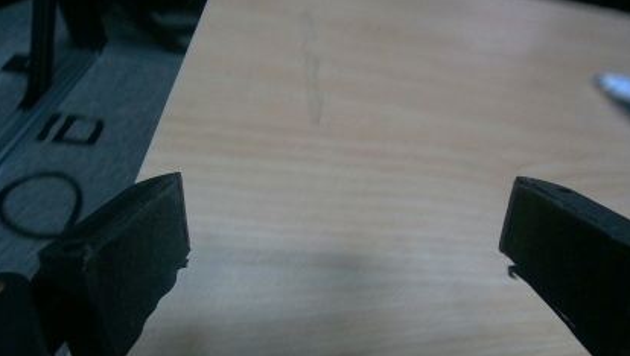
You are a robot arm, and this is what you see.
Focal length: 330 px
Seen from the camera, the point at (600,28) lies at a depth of 42.2 cm.
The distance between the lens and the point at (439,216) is 16.5 cm.
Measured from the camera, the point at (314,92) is 21.4 cm away.
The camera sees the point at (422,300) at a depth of 13.5 cm.
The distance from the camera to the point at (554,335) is 13.5 cm.
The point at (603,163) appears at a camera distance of 22.2 cm.
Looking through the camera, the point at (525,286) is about 14.8 cm away.
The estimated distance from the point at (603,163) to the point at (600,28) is 32.1 cm.
